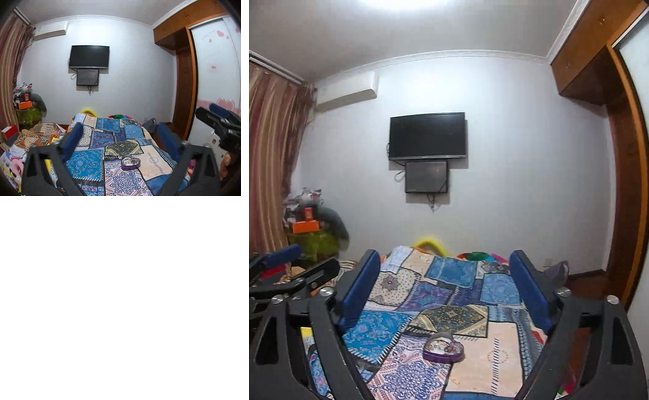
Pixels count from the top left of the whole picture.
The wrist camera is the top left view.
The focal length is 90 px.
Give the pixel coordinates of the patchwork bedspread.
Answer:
(120,135)

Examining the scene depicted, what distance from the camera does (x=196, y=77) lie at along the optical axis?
0.948 meters

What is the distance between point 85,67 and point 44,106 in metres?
1.106

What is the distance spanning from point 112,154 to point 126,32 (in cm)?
213.6

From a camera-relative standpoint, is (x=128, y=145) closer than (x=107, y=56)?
Yes

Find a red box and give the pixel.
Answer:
(10, 132)

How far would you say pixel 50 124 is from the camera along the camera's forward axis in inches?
36.69

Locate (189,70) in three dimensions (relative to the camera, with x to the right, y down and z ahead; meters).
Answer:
(1.569, -0.623, 1.639)

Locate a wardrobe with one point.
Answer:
(210, 75)

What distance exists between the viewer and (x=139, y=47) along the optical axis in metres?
1.778

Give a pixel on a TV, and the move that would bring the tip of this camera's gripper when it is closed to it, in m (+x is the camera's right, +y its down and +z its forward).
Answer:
(89, 57), offset (-0.557, -0.753, 1.343)

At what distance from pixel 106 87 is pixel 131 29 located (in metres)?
1.446

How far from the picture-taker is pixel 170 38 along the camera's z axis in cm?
146.1

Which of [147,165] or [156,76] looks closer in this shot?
[147,165]

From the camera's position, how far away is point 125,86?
1798 millimetres

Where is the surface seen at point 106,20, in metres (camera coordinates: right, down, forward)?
(-0.315, -1.675, 1.508)

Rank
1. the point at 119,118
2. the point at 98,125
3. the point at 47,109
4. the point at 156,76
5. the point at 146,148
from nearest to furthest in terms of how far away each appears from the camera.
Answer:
the point at 146,148 → the point at 98,125 → the point at 119,118 → the point at 47,109 → the point at 156,76

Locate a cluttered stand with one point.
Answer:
(28,108)

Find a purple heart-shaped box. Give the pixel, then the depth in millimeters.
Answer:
(130, 162), 384 millimeters

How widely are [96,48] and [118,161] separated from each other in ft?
5.545

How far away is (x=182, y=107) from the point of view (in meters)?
1.857

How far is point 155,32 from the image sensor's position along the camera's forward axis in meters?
1.752

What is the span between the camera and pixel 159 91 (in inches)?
80.28
